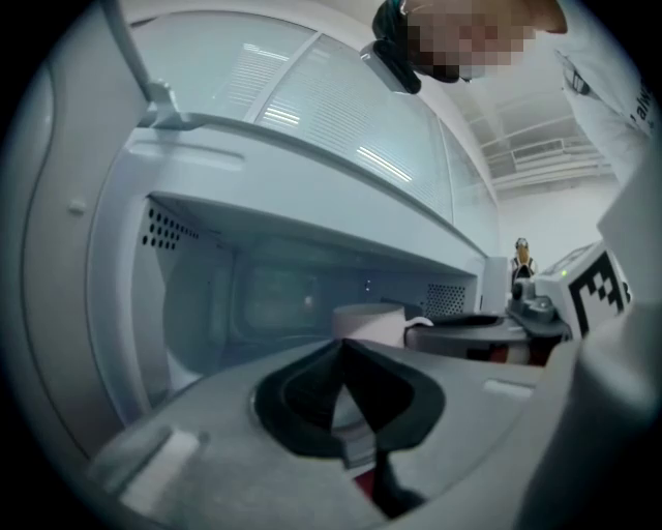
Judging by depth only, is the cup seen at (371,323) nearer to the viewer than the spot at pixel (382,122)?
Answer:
yes
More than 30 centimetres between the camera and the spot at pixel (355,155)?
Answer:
yes
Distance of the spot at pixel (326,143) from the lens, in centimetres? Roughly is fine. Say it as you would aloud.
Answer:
forty-five centimetres
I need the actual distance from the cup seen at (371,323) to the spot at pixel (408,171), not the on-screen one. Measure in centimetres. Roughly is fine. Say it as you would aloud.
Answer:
eighty centimetres
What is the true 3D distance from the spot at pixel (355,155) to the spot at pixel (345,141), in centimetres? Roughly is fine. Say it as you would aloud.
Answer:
seven centimetres
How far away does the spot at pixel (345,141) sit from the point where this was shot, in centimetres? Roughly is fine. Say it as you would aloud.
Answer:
forty-eight centimetres
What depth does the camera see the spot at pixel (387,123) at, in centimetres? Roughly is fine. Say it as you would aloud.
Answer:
sixty-one centimetres
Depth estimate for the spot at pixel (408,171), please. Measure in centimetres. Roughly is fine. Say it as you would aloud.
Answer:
sixty-six centimetres
